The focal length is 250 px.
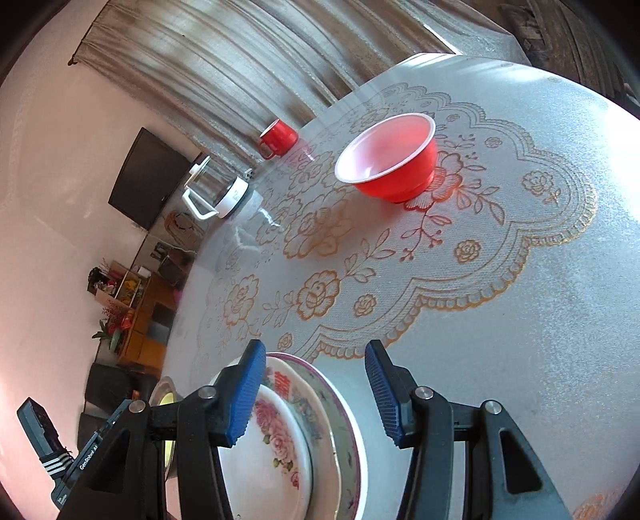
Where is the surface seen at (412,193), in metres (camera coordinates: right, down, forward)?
(0.092, -0.082, 0.209)

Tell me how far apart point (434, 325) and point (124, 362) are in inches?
117.81

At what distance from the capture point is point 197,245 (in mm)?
2286

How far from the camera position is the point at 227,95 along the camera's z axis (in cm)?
130.0

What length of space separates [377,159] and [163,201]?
93.14 inches

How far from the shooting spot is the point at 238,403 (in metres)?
0.076

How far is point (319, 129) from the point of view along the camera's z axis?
1.802ft

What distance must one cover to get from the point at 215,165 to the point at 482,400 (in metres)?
0.740

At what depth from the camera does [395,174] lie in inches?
7.04

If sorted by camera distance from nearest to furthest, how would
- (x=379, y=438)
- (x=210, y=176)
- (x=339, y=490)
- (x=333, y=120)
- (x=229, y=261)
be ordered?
1. (x=339, y=490)
2. (x=379, y=438)
3. (x=229, y=261)
4. (x=333, y=120)
5. (x=210, y=176)

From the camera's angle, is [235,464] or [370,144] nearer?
[235,464]

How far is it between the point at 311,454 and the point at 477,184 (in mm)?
242

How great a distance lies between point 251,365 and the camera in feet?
0.313

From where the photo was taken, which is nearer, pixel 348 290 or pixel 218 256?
pixel 348 290

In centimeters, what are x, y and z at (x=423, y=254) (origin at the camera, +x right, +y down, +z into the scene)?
(8.7, -2.1, 18.3)

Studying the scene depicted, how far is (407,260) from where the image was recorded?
0.191 meters

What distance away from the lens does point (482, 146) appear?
182 mm
